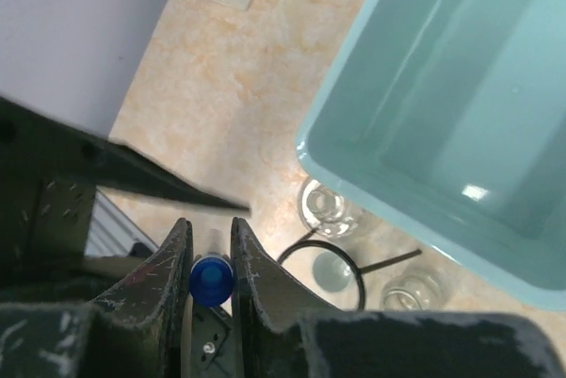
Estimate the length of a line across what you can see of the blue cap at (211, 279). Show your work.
Physical size ≈ 1.4 cm
Edge pixels: (211, 255), (211, 306)
Size in the image = 306 - 255 = 51 px
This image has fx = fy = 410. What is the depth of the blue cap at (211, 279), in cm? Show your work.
Distance from the camera = focal length * physical size / size in the image = 410 * 1.4 / 51 = 11.3 cm
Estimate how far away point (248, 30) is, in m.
0.54
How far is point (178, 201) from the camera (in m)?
0.17
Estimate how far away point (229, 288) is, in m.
0.11
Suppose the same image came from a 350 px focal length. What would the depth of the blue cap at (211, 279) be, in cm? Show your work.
Distance from the camera = focal length * physical size / size in the image = 350 * 1.4 / 51 = 9.6 cm
